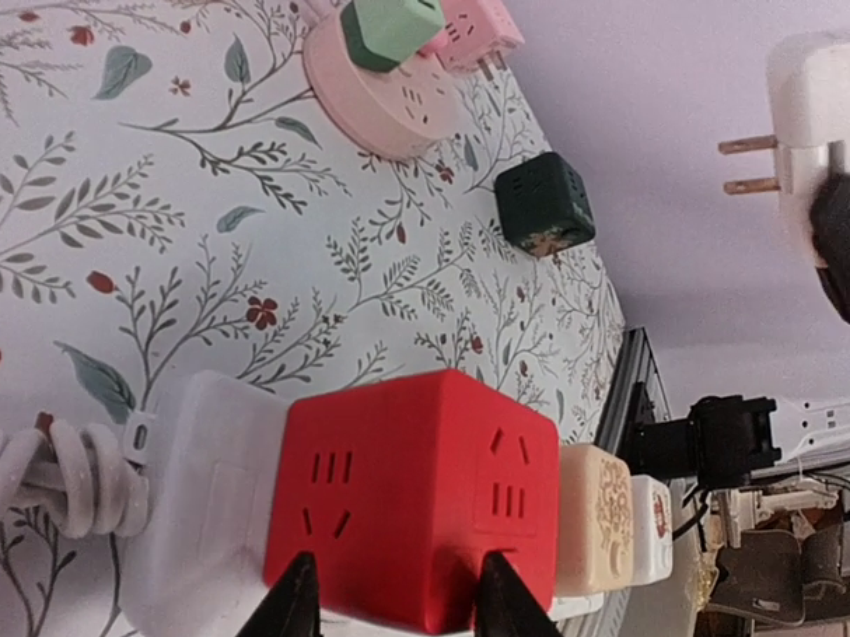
(1) A laser rangefinder at the camera fires one pulse that strikes both the pink socket cube at (x=481, y=27) and the red cube-shaped plug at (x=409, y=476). Does the reflection off the pink socket cube at (x=481, y=27) come back earlier?
Solution: no
(2) Reading the picture downward from its upper edge, which comes last, the pink socket cube at (x=481, y=27) or the red cube-shaped plug?
Solution: the red cube-shaped plug
(3) Measuring the pink socket cube at (x=481, y=27)'s sideways offset from the gripper along the camera's right-to-left axis, is it positive or negative?
Solution: negative
(4) Nudging the pink socket cube at (x=481, y=27) sideways with fingers on its left side in the camera's view: away from the gripper or toward the gripper?
Solution: away from the gripper
(5) Zoomed in at the bottom of this image and scrolling up, which of the red cube-shaped plug or the pink socket cube at (x=481, y=27) comes into view first?
Solution: the red cube-shaped plug
